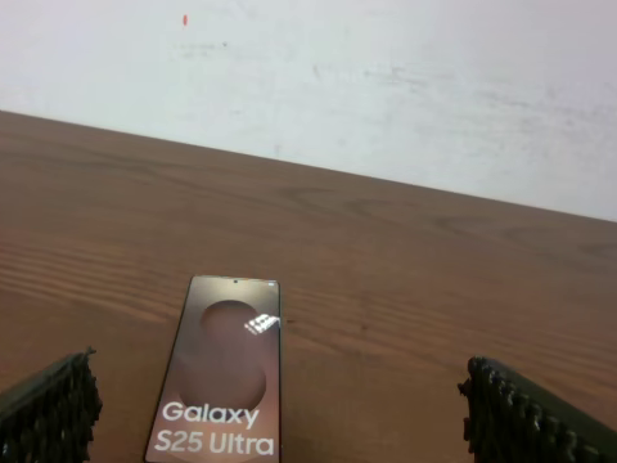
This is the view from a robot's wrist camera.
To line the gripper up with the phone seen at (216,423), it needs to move 4cm to the left.
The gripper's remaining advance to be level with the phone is 10cm.
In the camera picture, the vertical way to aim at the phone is down.
